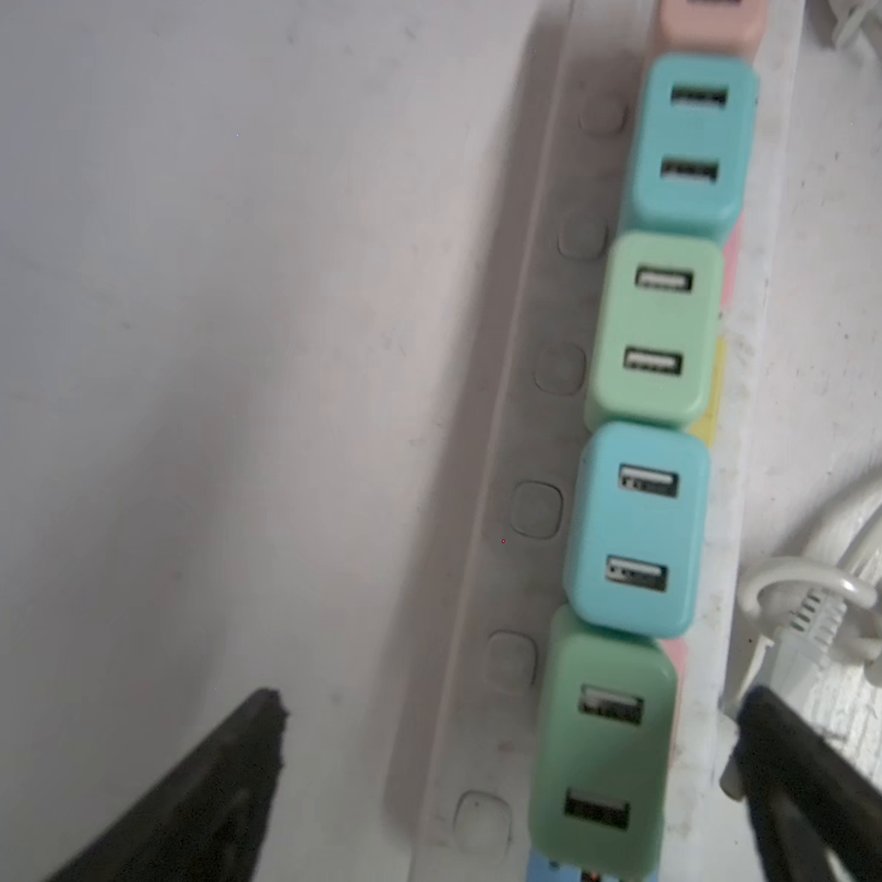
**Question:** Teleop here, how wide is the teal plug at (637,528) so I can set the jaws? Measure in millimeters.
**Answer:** about 27 millimeters

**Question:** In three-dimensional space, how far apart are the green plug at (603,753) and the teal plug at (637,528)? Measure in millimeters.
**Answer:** about 41 millimeters

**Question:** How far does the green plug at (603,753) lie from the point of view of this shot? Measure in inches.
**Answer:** about 3.9 inches

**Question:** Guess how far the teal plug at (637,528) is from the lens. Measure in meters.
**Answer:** about 0.104 meters

